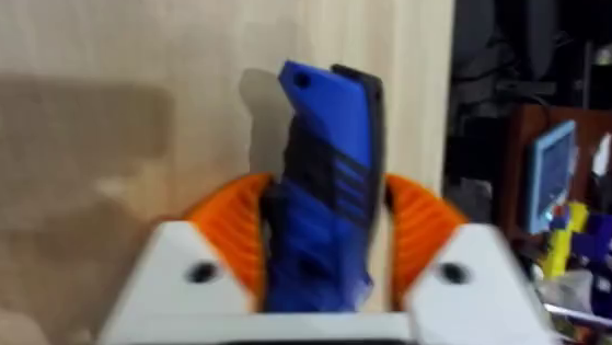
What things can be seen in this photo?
A gripper's two fingers, a handheld tool-like object between them, a pale wooden surface, and a blurry cluttered area with a screen.
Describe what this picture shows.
A gripper with white and orange fingers is around a blue and black object, possibly a utility knife, over a light wooden surface, with a cluttered background on the right.
What distance separates the spot at pixel <368, 320> from the point at pixel <327, 188>? Reply in plain English.
Straight line: 7.2 cm.
i need the depth for the spot at pixel <265, 56>
Reply in plain English.
18.7 cm from the camera.
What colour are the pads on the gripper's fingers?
Bright orange
Is the distance from the camera to the spot at pixel <544, 340> smaller than the distance from the camera to the point at pixel <327, 188>? Reply YES or NO.
YES.
